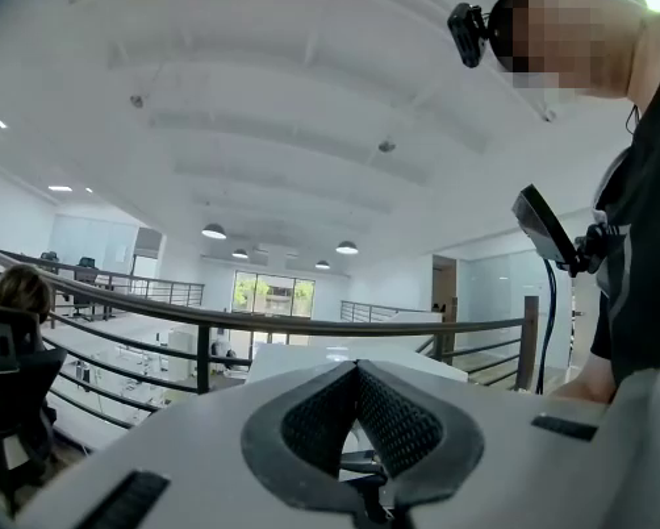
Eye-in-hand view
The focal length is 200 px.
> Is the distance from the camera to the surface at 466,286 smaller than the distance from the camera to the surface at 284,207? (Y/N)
Y
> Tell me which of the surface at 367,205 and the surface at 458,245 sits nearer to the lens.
surface at 458,245
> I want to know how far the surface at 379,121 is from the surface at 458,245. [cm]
253
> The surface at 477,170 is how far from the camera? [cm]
266
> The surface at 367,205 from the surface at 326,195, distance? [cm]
110
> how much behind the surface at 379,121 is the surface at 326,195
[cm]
227
